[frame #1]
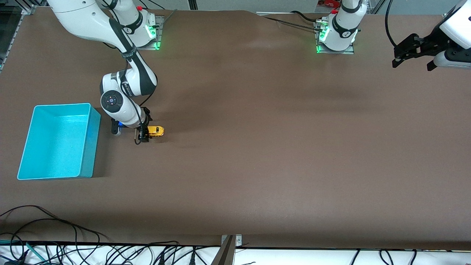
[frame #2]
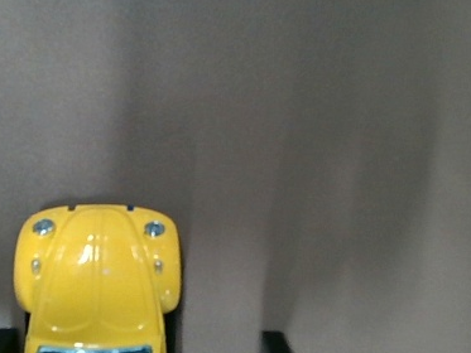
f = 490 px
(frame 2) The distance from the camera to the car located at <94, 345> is 12.4 cm.
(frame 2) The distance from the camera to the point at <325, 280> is 16.8 cm.
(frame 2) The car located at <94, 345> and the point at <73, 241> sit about 2.8 cm from each other.
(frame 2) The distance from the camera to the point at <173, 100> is 15.1 cm.
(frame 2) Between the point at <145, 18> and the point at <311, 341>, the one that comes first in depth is the point at <145, 18>.
